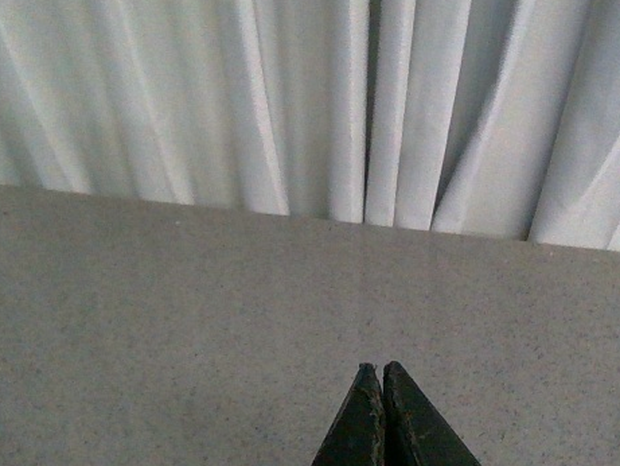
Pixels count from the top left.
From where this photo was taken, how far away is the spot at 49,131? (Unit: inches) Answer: 25.5
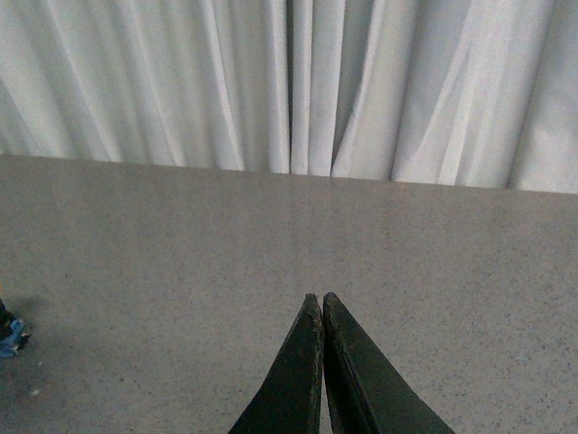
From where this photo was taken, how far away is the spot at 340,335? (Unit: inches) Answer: 3.2
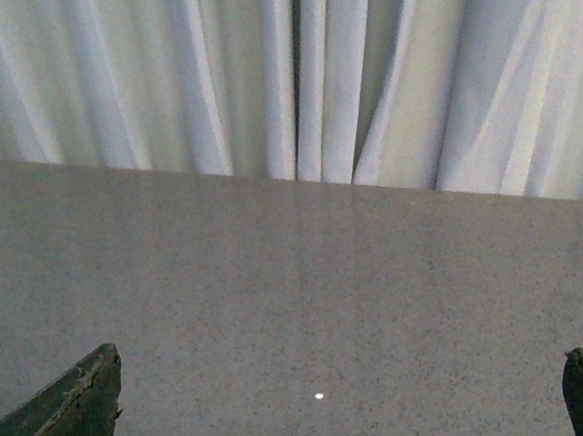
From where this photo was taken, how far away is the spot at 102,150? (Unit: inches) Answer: 30.2
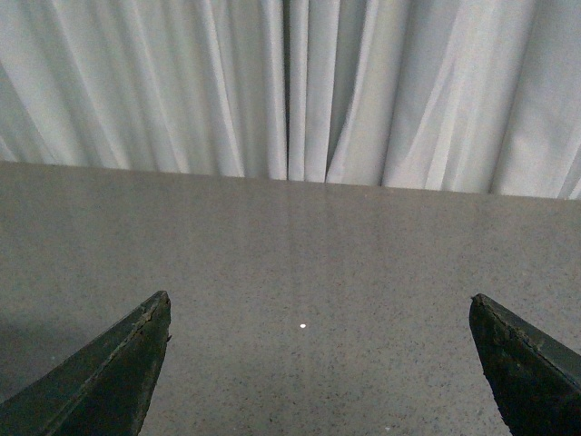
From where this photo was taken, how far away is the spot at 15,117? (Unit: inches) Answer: 29.7
